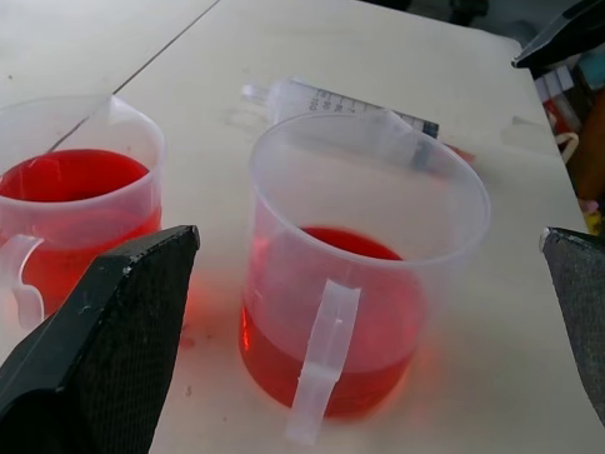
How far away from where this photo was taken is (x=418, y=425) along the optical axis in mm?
219

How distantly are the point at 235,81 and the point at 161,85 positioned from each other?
0.208 ft

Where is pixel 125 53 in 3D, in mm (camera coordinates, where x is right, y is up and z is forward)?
(-158, 156, 442)

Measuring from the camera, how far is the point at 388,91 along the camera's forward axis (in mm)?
467

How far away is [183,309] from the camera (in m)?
0.10

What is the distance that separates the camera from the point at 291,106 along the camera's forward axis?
0.38 metres

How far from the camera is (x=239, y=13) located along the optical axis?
55.5 centimetres

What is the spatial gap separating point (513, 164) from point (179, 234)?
372 mm

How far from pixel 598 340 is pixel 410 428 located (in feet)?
0.51

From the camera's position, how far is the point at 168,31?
0.49 metres

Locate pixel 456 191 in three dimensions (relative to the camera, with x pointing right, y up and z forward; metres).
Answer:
(0.065, 0.015, 0.204)

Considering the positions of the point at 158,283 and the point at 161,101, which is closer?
the point at 158,283

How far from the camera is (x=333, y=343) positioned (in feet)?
0.48

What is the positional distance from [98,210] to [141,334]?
122 mm

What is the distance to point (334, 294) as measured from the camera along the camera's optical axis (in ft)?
0.52

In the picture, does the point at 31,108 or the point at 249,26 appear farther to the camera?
the point at 249,26

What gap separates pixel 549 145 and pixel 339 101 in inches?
8.30

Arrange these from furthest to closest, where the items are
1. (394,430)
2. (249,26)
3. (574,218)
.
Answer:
(249,26)
(574,218)
(394,430)

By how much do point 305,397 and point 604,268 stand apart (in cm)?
11.1

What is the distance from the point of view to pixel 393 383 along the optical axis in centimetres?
21.6

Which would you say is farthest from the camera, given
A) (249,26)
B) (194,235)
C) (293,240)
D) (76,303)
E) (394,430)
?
(249,26)

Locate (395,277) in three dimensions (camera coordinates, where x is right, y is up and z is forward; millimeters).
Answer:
(30, -16, 156)

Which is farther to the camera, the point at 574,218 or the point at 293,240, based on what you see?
the point at 574,218
